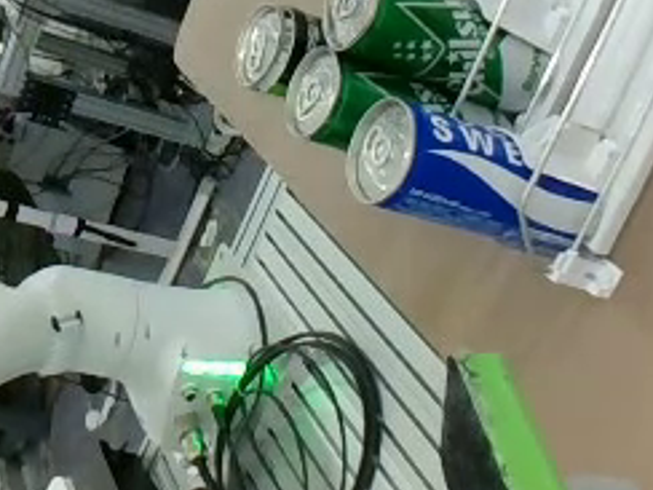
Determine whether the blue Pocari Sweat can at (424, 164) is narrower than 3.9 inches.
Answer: Yes
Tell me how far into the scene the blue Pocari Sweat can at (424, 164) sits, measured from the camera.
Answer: The blue Pocari Sweat can at (424, 164) sits about 17.1 inches away.
